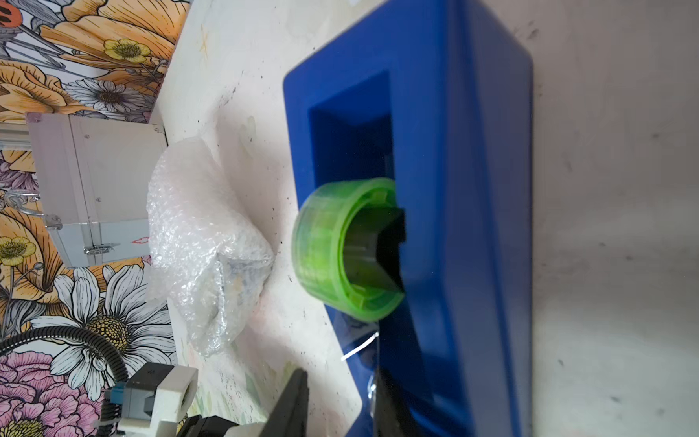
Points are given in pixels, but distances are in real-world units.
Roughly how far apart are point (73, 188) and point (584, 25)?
20.78 inches

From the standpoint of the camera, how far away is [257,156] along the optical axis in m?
0.248

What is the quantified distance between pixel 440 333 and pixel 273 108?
20.7 cm

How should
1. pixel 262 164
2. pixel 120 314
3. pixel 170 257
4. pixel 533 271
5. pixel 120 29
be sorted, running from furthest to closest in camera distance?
pixel 120 314
pixel 120 29
pixel 262 164
pixel 170 257
pixel 533 271

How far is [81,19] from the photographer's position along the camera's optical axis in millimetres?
342

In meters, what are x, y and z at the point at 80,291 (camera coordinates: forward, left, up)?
(0.575, 0.615, -0.155)

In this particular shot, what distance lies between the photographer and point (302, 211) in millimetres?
84

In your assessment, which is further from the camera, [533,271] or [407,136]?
[533,271]

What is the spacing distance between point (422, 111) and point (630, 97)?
0.073 metres

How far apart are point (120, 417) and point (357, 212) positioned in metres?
0.286

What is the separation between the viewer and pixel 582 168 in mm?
94

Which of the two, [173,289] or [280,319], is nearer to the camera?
[173,289]

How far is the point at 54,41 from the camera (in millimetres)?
365

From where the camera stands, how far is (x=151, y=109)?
572 millimetres

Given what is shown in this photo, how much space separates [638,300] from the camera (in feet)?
0.288

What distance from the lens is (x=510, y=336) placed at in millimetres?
89

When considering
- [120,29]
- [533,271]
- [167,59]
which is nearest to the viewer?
[533,271]

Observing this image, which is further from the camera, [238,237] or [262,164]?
[262,164]

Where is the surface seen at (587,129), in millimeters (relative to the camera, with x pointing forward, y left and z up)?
(92, -79, 27)

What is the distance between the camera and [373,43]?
69 mm

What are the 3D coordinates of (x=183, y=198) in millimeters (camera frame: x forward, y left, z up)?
(207, 133, 15)

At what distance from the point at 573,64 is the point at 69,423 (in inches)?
36.59

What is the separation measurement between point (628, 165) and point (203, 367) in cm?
67.1
